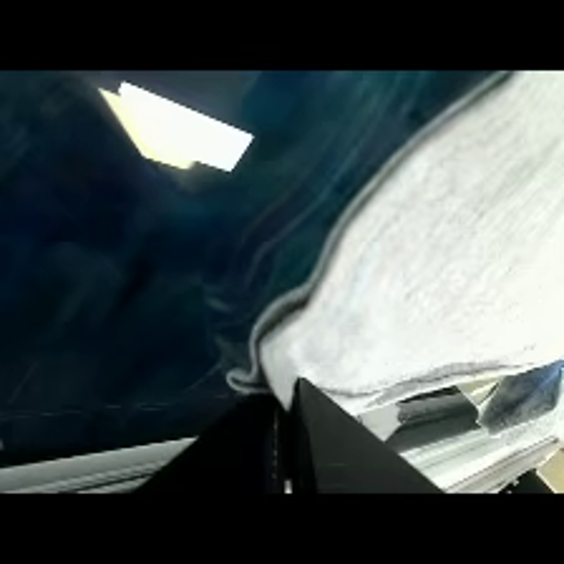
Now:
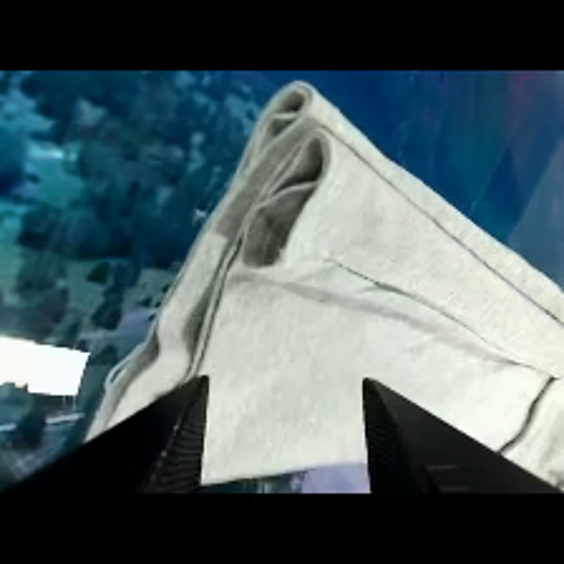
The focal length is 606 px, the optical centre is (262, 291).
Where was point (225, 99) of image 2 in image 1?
out of view
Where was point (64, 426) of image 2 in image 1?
out of view
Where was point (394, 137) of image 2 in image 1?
out of view
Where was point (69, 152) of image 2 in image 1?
out of view
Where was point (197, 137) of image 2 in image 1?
out of view
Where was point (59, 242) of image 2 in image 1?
out of view
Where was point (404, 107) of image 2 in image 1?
out of view
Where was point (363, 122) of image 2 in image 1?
out of view
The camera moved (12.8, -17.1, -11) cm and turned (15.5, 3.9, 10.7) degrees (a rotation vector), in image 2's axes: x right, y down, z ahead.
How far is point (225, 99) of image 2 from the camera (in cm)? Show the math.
Match in image 1: out of view, so can't triangulate
Depth ≈ 19.9 cm
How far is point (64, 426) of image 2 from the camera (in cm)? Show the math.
Match in image 1: out of view, so can't triangulate
Depth ≈ 20.4 cm
